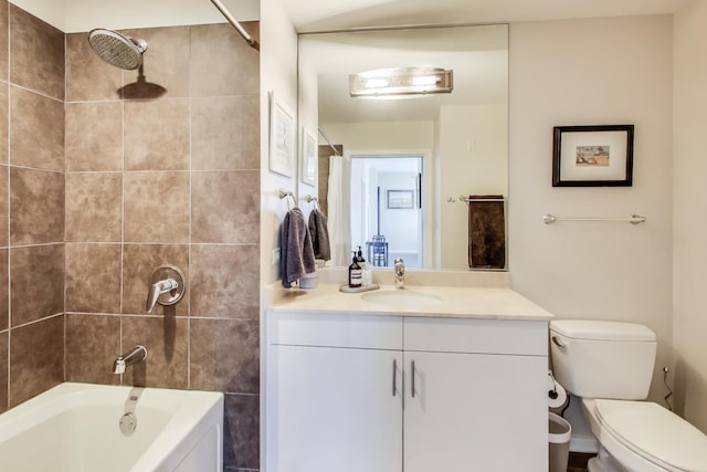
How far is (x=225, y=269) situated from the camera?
140 cm

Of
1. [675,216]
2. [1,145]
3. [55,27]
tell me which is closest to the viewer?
[1,145]

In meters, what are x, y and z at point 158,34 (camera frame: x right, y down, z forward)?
(-0.88, -0.90, 1.42)

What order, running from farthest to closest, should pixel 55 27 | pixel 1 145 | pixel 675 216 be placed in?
pixel 675 216 > pixel 55 27 > pixel 1 145

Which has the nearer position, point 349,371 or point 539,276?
point 349,371

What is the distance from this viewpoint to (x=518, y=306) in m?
1.40

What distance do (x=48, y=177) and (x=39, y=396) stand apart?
94 cm

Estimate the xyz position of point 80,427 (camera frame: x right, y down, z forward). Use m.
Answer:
(-1.16, 0.81, 1.34)

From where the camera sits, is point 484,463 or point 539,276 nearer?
point 484,463

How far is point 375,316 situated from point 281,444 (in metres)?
0.70

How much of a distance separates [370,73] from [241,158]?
1.00m

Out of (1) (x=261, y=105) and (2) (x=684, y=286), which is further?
(2) (x=684, y=286)

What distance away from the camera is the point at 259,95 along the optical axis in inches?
54.0

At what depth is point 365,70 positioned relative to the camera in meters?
1.94

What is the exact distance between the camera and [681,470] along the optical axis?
1.11 m

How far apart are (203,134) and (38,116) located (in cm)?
68

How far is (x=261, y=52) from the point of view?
1374mm

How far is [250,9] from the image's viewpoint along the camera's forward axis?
1.38m

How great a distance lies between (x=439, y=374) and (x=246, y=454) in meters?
0.91

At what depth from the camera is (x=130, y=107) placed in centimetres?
144

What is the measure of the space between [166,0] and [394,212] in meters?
1.51

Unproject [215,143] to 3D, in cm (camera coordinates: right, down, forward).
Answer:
(-61, -41, 140)

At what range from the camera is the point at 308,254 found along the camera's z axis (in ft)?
5.45
